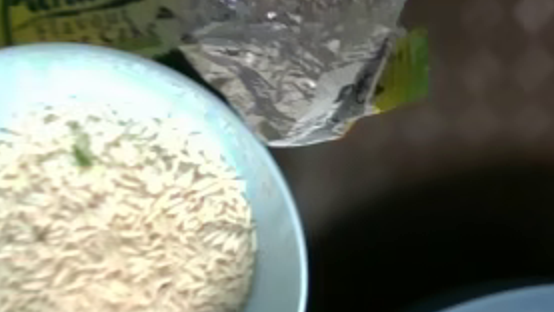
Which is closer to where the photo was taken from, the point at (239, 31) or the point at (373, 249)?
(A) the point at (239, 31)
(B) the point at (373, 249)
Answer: A
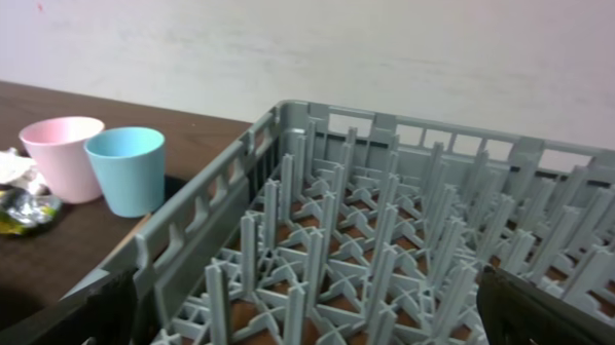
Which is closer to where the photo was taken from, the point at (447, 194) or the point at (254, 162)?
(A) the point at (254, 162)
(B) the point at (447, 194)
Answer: B
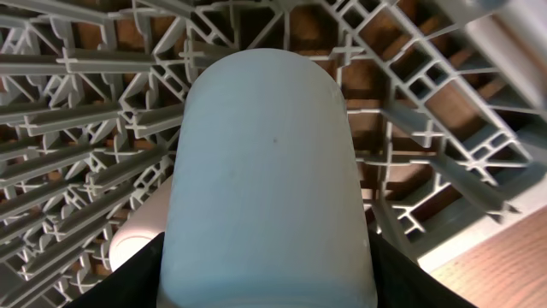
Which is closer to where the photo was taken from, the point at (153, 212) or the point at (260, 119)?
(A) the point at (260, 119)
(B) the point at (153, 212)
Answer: A
